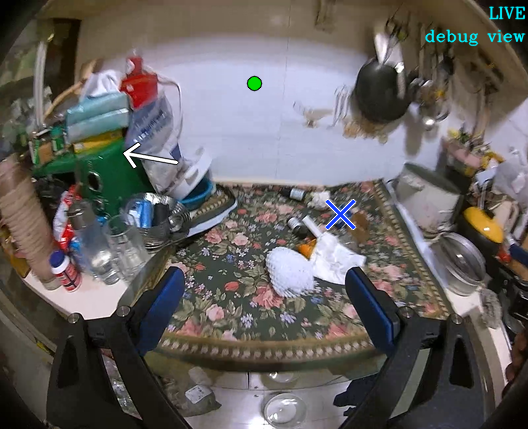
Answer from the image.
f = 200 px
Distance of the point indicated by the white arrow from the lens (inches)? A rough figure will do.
15 inches
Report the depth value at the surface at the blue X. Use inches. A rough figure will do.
21 inches
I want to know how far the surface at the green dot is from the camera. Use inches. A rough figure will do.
21 inches
